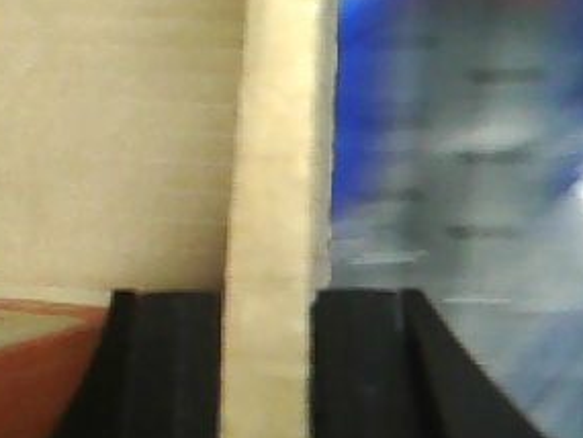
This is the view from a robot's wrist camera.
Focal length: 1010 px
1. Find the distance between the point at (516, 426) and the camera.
It's roughly 8.8 cm from the lens.
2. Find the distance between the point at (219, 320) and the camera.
It's roughly 9.6 cm from the lens.
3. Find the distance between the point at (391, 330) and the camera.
It's roughly 10.2 cm from the lens.
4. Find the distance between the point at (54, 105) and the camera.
It's roughly 26.9 cm from the lens.
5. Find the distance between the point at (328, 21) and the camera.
It's roughly 9.9 cm from the lens.
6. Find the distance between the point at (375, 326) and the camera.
It's roughly 10.2 cm from the lens.
